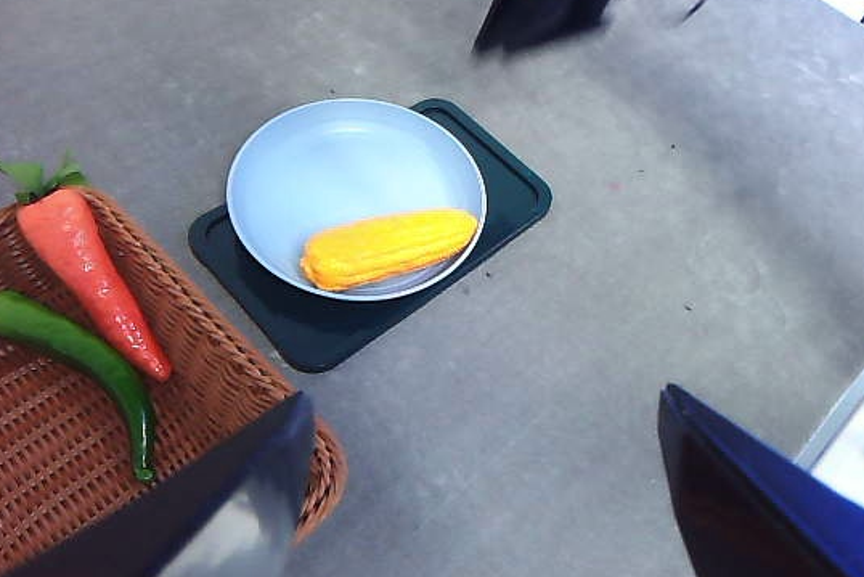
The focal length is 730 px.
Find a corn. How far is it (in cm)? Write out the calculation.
Pixel: (389, 248)
Endpoints: (300, 268), (479, 223)
Size in pixels = sqrt((479 - 300)^2 + (268 - 223)^2) = 185 px
Real size ≈ 14.4 cm
Depth = focal length * real size / size in pixels = 730 * 14.4 / 185 = 56.8 cm
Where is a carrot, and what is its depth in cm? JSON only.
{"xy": [93, 272], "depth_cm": 46.9}
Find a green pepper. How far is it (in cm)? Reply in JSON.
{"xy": [76, 354], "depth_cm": 45.3}
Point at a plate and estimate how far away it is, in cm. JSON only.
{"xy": [334, 169], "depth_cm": 62.9}
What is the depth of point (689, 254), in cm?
64.1
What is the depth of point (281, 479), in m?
0.106
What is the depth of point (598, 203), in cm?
66.1
